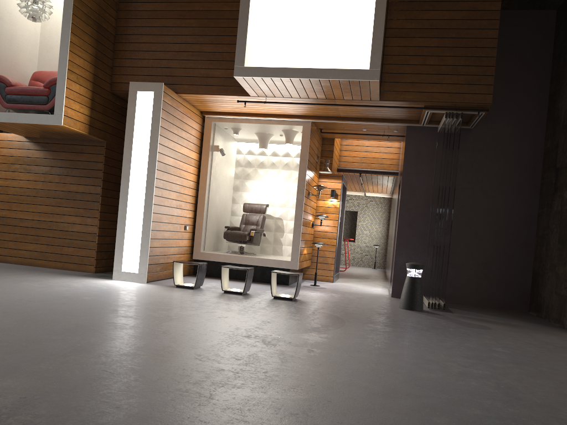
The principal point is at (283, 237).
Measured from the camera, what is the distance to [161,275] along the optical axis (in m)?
8.05

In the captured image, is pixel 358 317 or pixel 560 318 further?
pixel 560 318

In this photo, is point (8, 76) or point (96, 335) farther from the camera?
point (8, 76)

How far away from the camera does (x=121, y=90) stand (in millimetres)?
8165

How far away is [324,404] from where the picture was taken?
278cm

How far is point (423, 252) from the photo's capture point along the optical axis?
856 cm

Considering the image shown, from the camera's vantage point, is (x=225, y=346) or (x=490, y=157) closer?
(x=225, y=346)

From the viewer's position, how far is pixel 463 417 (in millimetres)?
2777

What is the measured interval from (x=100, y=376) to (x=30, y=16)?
6.64 m

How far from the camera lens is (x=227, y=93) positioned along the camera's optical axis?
781cm

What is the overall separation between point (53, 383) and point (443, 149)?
6.32 m

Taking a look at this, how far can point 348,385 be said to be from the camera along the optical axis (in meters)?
3.19

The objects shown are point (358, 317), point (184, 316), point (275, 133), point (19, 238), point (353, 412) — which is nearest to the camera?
point (353, 412)

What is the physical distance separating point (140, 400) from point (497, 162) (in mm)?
7545

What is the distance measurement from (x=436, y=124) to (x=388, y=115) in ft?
2.75

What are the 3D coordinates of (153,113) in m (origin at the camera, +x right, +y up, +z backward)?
(-2.00, 1.89, -7.53)

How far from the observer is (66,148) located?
27.4 ft

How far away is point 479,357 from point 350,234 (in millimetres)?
14747

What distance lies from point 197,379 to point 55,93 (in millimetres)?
5957

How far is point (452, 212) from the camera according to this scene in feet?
24.2

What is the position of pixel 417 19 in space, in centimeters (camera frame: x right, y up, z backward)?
(199, 323, -726)

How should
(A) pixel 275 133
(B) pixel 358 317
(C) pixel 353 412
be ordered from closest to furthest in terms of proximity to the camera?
(C) pixel 353 412 → (B) pixel 358 317 → (A) pixel 275 133

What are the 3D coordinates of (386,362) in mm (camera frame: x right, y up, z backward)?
(823, -998, -3908)
